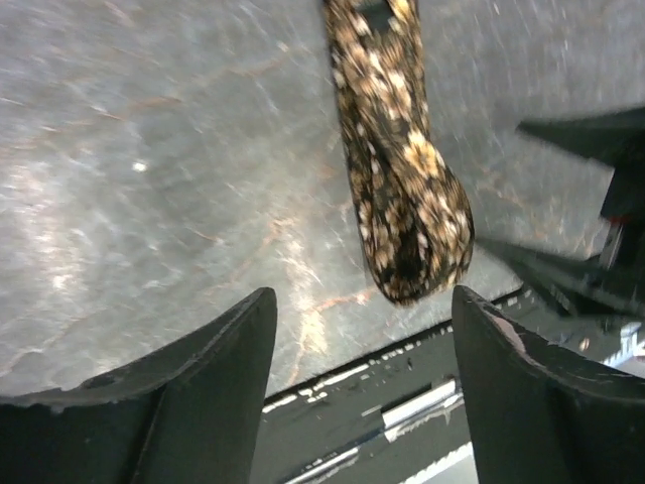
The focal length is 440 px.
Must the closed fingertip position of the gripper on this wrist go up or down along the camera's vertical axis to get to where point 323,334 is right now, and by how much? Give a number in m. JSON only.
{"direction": "down", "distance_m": 0.044}

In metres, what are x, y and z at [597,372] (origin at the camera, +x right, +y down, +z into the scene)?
(0.049, 0.024, 0.073)

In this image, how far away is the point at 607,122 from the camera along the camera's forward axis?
0.251 m

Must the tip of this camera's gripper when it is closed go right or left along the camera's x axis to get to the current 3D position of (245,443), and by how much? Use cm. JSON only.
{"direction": "left", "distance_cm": 3.3}

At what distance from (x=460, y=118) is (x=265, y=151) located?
14.8 centimetres

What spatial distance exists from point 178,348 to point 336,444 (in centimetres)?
25.8

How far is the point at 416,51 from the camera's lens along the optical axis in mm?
280

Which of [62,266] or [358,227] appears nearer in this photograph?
[62,266]

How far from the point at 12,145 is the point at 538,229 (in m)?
0.365

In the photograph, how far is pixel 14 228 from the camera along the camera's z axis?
227 mm

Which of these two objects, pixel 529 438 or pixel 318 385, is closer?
pixel 529 438

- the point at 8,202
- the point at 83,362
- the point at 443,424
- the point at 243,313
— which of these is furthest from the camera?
the point at 443,424

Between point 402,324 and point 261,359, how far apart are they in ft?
0.692

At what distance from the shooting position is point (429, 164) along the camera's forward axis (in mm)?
264

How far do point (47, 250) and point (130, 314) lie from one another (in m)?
0.052

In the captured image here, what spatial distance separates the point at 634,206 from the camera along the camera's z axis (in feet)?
0.822

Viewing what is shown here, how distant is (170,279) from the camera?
258 millimetres

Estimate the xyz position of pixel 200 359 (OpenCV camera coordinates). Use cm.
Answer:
(-2.4, 2.3, 8.9)

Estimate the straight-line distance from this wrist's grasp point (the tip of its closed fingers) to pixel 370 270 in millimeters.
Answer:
158

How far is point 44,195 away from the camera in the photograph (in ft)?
0.751

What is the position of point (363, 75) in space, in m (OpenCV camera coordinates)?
(0.025, -0.101, 0.262)

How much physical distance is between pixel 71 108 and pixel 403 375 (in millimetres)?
273

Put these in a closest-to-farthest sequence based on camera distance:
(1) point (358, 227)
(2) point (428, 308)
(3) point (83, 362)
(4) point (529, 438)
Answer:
(4) point (529, 438), (3) point (83, 362), (1) point (358, 227), (2) point (428, 308)

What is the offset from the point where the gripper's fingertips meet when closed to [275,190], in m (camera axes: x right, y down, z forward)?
(-0.042, -0.051, 0.122)

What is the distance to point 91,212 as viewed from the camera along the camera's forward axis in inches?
9.34

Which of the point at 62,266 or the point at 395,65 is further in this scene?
the point at 395,65

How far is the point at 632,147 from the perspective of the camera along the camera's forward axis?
0.255m
